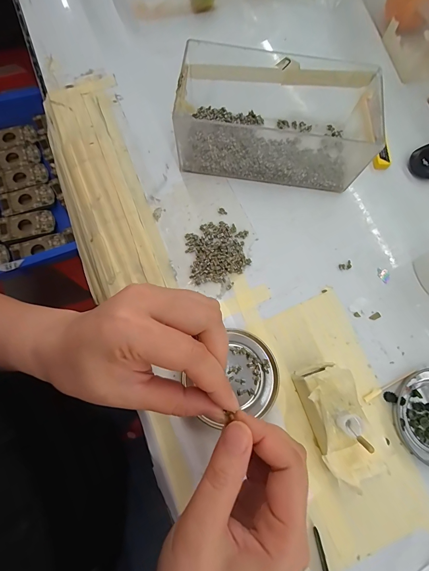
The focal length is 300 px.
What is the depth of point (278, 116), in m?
0.265
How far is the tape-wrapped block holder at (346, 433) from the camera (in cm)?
23.5
